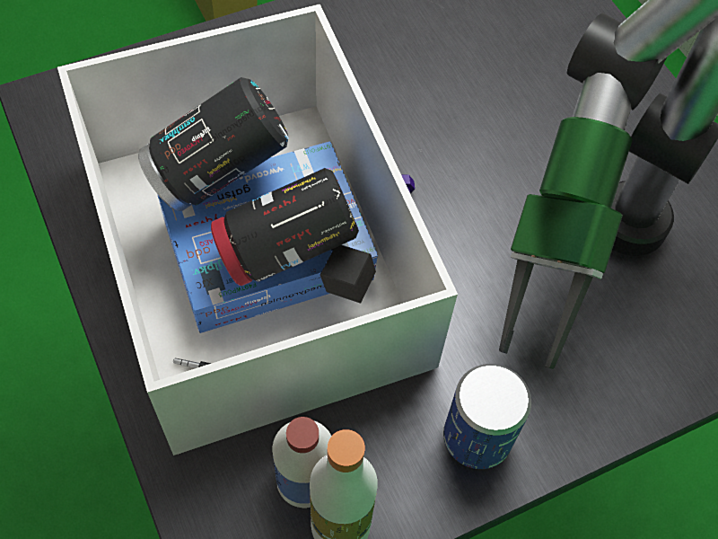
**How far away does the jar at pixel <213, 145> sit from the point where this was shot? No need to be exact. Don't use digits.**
Ninety-six centimetres.

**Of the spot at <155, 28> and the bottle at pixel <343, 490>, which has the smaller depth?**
The bottle at pixel <343, 490>.

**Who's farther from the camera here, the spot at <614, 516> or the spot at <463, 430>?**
The spot at <614, 516>.

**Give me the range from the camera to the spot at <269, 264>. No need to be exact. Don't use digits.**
Ninety-five centimetres.

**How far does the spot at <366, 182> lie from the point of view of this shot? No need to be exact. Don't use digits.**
One hundred seven centimetres.

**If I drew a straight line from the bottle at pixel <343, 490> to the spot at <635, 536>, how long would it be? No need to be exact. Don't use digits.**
One hundred thirty centimetres.

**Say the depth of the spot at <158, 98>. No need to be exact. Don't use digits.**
One hundred ten centimetres.

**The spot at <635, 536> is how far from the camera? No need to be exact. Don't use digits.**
One hundred ninety centimetres.

